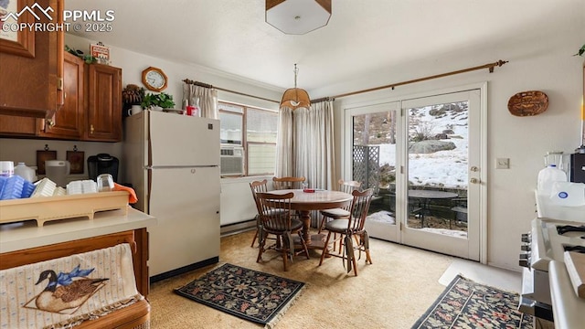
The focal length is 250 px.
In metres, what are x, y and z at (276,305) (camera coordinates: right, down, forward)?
(-0.13, 1.14, 2.02)

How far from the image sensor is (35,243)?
3.10ft

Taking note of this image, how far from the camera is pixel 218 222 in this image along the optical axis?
9.52 ft

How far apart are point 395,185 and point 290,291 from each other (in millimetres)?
2161

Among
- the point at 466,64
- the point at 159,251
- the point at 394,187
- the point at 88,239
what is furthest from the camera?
the point at 394,187

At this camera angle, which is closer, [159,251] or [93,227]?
[93,227]

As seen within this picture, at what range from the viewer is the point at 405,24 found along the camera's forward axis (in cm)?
231

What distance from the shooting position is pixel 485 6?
2.05m

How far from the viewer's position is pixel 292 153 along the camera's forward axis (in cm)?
462

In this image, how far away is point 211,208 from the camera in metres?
2.84

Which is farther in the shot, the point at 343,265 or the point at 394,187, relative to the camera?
the point at 394,187

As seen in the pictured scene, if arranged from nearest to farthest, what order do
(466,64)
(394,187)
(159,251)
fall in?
1. (159,251)
2. (466,64)
3. (394,187)

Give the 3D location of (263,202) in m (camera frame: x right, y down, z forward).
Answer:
(-0.31, 0.41, 2.71)

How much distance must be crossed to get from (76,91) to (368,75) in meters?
3.50

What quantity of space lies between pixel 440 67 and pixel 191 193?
10.9 feet

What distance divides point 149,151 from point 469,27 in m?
3.26

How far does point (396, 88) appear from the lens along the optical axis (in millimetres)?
3494

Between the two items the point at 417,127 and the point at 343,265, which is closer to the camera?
the point at 343,265

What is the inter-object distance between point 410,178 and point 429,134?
0.62 m

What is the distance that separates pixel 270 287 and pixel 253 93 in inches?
117

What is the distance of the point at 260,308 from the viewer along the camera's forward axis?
1990 mm

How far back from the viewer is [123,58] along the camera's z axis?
283 cm

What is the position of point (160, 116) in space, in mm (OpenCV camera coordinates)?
(-1279, -465, 2422)
